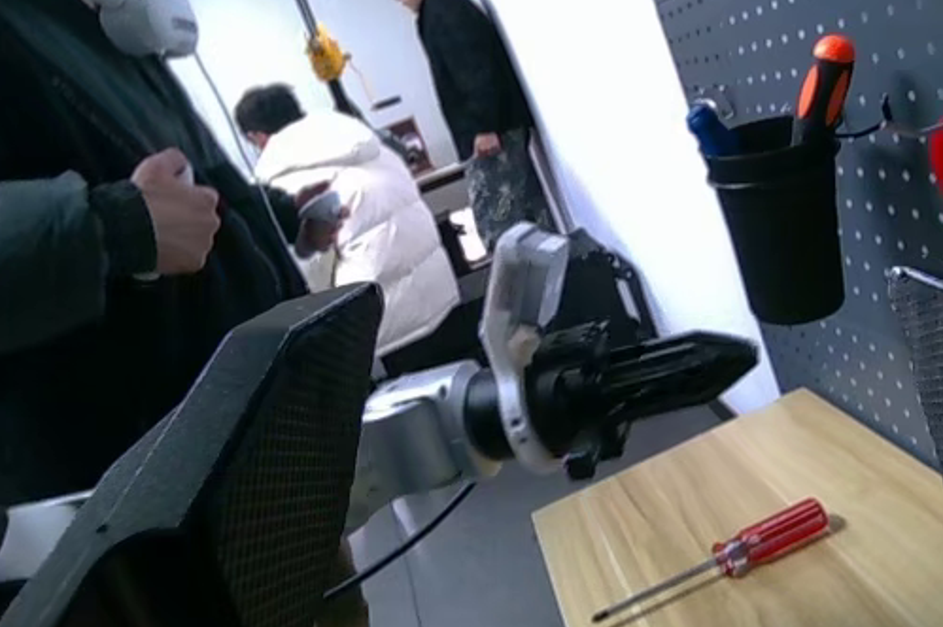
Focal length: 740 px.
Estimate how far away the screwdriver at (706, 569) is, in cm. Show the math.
Actual size ≈ 18.3 cm
Edge pixels: (597, 622), (827, 512)
Size in the image = √((827 - 597)² + (622 - 512)²) = 255 px
Distance from the camera = focal length · actual size / size in the image = 740 · 18.3 / 255 = 53.1 cm
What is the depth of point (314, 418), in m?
0.077
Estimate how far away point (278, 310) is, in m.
0.084
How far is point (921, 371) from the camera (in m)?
0.099
